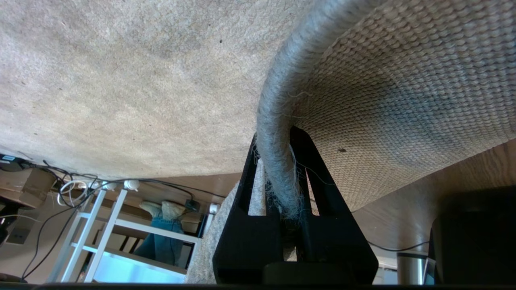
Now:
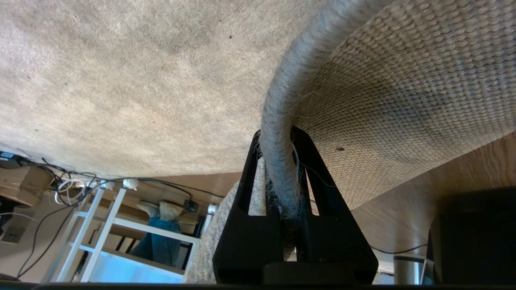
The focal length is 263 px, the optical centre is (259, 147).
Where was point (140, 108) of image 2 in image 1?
[136, 112]
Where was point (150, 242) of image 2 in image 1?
[153, 242]
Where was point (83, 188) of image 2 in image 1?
[85, 189]
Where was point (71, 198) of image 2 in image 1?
[74, 199]
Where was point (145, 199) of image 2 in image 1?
[148, 199]
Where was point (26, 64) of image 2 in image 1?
[20, 70]
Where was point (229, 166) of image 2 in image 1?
[228, 167]
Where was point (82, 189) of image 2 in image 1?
[84, 190]
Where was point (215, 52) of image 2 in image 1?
[206, 56]
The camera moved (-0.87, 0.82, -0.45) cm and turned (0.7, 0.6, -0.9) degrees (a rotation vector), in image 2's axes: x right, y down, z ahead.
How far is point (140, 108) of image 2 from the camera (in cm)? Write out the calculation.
Match in image 1: (136, 112)
Lens distortion: small
Without the rotation = (136, 112) rotated by (-0.7, -0.6, 0.9) degrees = (133, 113)
Disparity in x = 133 − 140 = -7 px, too small to triangulate
Estimated depth ≈ 41.1 cm
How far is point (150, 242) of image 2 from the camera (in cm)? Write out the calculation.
Match in image 1: (153, 242)
Lens distortion: small
Without the rotation = (153, 242) rotated by (-0.7, -0.6, 0.9) degrees = (148, 244)
Disparity in x = 148 − 150 = -2 px, too small to triangulate
Estimated depth ≈ 139.4 cm
